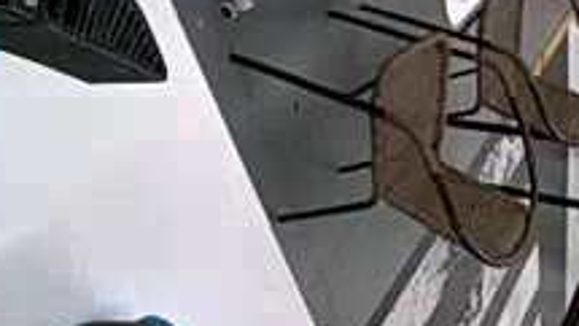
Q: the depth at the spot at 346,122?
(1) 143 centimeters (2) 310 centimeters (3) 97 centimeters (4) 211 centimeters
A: 4
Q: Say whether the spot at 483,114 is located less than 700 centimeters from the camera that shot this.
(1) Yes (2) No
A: 1
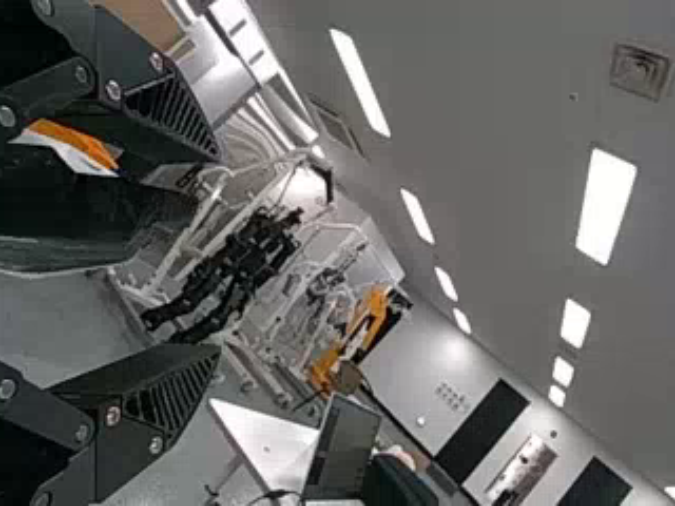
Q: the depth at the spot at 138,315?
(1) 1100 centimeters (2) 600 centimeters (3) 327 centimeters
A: 3
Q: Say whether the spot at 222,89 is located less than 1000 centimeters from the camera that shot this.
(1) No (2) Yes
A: 2
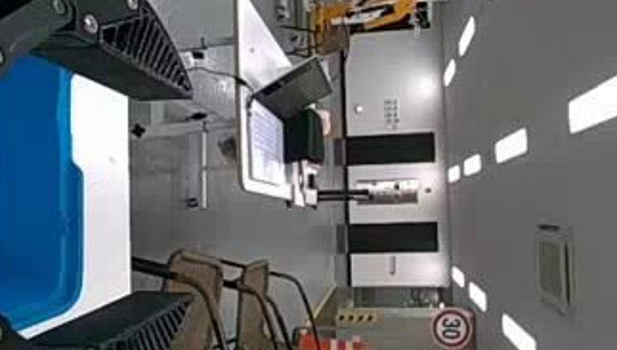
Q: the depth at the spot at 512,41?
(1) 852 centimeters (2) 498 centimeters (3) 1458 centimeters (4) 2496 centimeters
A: 2
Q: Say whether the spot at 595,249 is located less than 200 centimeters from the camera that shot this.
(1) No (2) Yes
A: 1
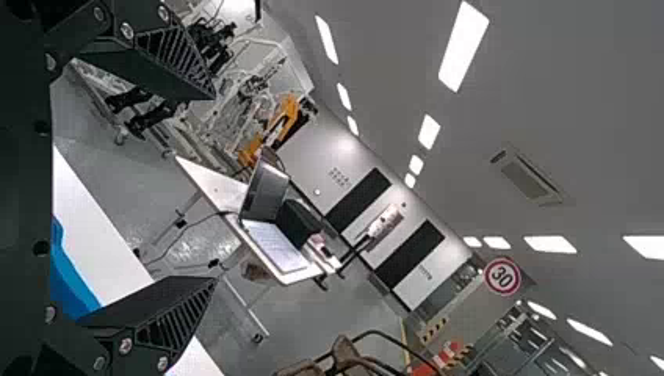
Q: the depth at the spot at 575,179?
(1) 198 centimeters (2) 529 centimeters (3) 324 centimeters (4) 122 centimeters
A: 3
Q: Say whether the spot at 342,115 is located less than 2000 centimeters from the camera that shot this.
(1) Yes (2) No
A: 1
